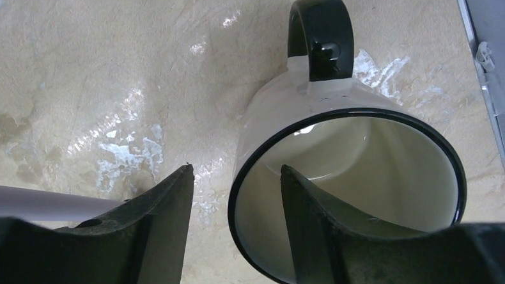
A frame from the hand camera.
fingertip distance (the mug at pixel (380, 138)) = 9cm
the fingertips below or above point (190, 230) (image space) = above
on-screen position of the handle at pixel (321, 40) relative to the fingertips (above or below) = above
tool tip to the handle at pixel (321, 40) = 9cm
